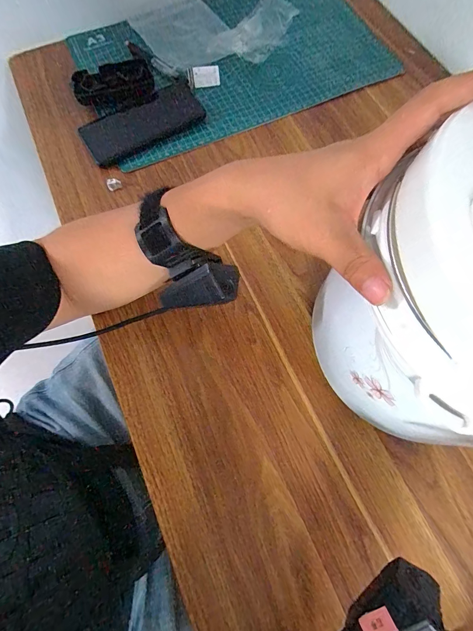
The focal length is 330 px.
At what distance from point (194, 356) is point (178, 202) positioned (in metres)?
0.174

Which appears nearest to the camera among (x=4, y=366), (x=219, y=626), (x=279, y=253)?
(x=219, y=626)

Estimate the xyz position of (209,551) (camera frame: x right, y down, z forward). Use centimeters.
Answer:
(-2.4, 21.1, 29.6)

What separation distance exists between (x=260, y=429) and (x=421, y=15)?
96.2 cm

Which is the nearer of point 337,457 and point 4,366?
point 337,457

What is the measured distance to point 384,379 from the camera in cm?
21.5

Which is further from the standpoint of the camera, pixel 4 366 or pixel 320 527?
pixel 4 366

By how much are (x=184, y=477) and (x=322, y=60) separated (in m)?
0.604

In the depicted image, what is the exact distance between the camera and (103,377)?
19.25 inches

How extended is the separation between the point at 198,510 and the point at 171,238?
0.247m

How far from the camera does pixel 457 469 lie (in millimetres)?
317

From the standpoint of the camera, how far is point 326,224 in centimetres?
18.4

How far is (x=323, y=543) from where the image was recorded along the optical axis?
29.8 centimetres

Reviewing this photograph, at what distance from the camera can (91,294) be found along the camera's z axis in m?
0.291

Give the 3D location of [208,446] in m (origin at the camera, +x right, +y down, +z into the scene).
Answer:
(-0.027, 0.129, 0.326)

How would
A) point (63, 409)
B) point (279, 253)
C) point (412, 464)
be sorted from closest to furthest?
1. point (412, 464)
2. point (279, 253)
3. point (63, 409)

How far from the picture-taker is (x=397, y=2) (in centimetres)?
70.6

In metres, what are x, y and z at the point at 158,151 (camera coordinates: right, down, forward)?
(-0.104, -0.218, 0.441)

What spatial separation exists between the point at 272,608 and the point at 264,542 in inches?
1.87

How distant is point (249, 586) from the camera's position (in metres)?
0.287

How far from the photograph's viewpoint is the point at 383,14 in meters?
0.686

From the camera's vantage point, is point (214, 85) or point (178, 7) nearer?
point (214, 85)

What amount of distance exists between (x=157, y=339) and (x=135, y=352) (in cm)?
2.6
